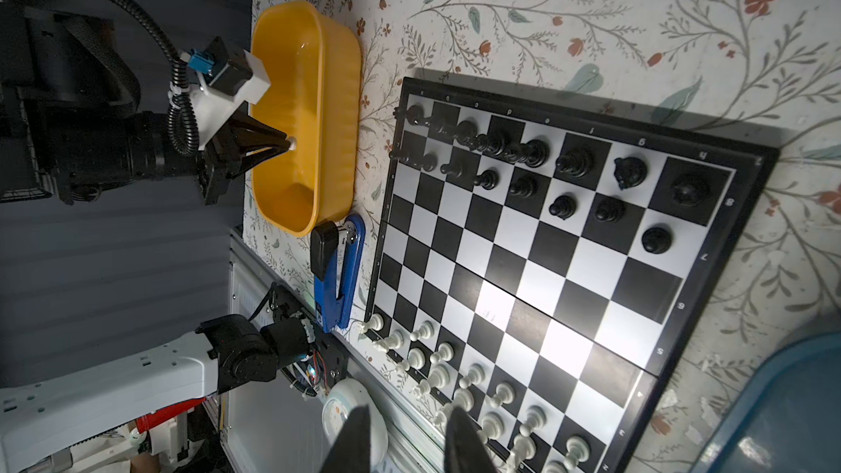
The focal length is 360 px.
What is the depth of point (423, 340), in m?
0.38
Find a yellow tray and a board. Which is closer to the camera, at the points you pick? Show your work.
Yellow tray: at (306, 48), depth ≈ 48.8 cm
Board: at (550, 302), depth ≈ 27.9 cm
Comparison: 27.9 < 48.8
Answer: board
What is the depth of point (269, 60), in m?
0.48
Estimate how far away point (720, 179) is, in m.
0.20
